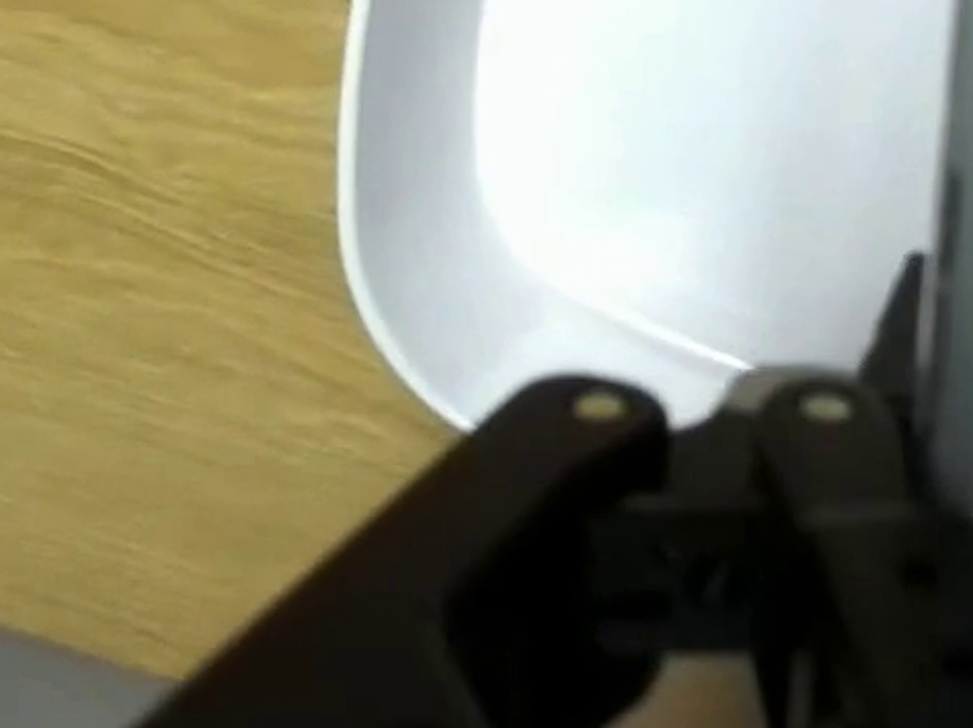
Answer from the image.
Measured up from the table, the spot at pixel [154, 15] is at 0.0 cm.
